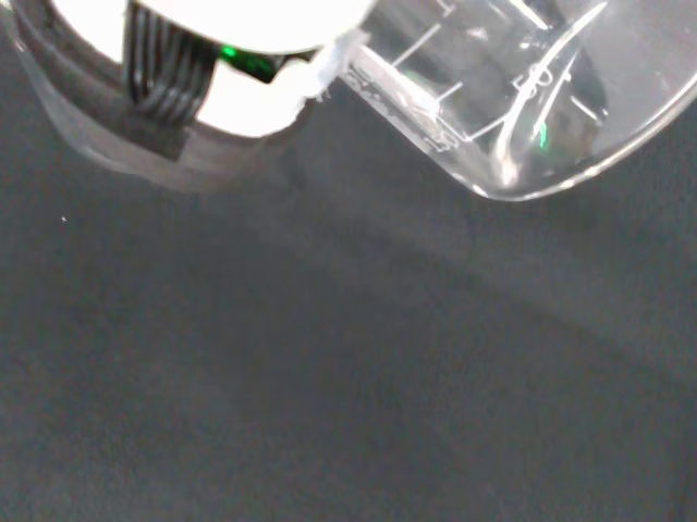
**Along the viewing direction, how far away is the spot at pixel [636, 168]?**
11.7 inches

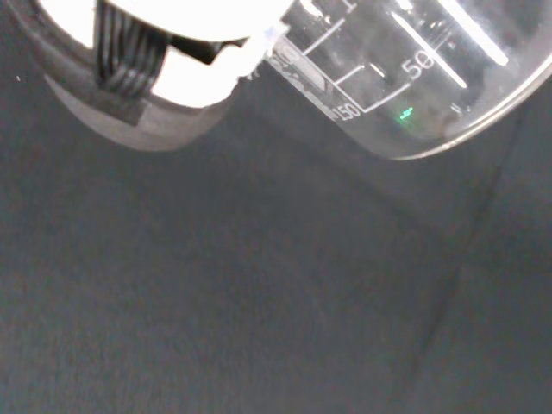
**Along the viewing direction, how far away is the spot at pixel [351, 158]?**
11.8 inches

